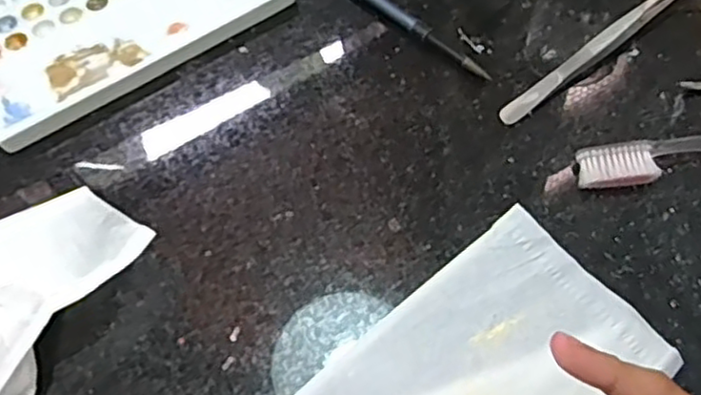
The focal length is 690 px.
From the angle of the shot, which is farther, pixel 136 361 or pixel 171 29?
pixel 171 29

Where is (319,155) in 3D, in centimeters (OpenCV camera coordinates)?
(-1.3, -2.0, 33.5)

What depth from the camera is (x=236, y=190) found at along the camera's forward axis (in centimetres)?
33.2

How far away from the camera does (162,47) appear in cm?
36.1

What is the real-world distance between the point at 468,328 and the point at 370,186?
8.2 centimetres

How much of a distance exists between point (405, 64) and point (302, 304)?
0.433ft

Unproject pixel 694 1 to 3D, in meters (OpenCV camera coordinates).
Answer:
(0.189, -0.108, 0.347)

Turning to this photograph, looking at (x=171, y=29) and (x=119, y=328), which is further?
(x=171, y=29)

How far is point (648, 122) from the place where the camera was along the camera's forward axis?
0.32 meters

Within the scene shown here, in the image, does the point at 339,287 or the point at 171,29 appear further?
the point at 171,29

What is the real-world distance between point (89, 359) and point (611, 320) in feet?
0.71

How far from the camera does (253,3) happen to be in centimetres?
37.0

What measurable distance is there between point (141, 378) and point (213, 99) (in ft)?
0.44

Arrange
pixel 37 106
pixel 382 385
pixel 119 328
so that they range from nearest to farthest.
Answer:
pixel 382 385 → pixel 119 328 → pixel 37 106

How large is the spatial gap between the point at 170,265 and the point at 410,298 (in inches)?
4.13

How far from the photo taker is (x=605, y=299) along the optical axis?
280mm

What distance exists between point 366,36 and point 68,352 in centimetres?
19.8

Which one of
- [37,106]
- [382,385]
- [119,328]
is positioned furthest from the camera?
[37,106]

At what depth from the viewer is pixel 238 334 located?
302 millimetres

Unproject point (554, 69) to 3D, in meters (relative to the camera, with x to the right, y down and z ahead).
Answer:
(0.104, -0.065, 0.335)

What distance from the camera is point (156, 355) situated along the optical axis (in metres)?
0.30

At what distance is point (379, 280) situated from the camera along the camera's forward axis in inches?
11.95

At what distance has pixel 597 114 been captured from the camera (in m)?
0.33
